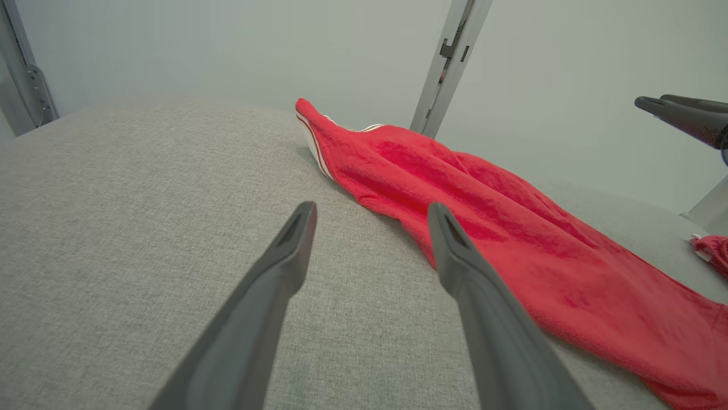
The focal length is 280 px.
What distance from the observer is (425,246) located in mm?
230

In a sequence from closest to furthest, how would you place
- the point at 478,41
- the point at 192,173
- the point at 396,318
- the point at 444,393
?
the point at 444,393 → the point at 396,318 → the point at 192,173 → the point at 478,41

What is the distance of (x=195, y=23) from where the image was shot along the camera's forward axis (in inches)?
23.76

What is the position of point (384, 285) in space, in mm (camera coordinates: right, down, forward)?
(16, 67, 205)

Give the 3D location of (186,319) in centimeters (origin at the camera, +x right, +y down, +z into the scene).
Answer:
(-10.6, 7.4, 16.0)

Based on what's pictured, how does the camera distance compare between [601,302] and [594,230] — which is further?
[594,230]

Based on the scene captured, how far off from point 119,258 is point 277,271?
0.178 m

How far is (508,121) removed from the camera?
0.716 m

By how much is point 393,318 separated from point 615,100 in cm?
85.1

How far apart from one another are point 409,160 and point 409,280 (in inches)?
5.14

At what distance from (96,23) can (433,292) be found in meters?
0.920

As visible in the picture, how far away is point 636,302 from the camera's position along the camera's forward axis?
214 mm

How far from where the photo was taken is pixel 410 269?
22.1cm

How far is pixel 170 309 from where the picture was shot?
162 mm

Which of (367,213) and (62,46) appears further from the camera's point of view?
(62,46)

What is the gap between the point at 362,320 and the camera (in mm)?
182

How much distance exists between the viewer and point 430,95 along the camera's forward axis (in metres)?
0.685

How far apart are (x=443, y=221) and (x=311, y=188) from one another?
0.200 m

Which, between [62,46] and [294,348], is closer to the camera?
[294,348]

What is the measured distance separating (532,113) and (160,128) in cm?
78.8

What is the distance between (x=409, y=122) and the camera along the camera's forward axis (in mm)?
723

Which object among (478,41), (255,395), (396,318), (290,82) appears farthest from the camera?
(290,82)

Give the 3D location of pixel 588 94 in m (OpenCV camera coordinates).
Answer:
(0.561, -0.252, 0.667)
